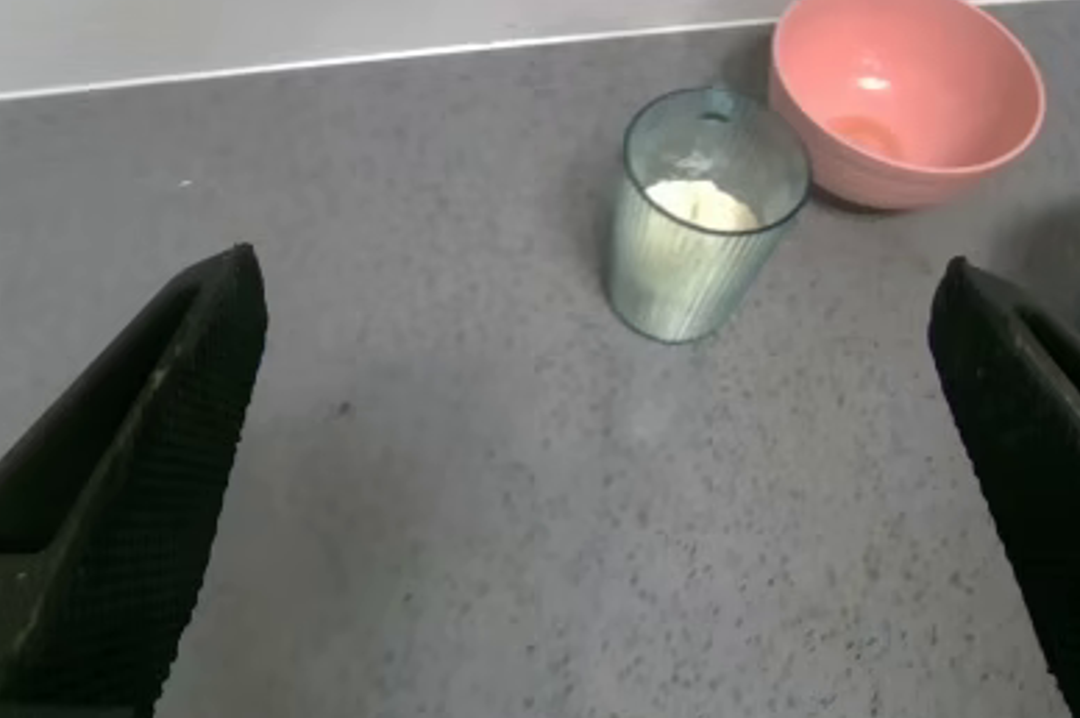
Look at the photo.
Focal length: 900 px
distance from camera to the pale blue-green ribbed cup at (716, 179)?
About 43.3 centimetres from the camera.
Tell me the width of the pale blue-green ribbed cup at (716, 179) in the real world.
My estimate is 7.8 centimetres.
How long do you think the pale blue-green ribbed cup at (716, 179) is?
Around 12.2 centimetres long.
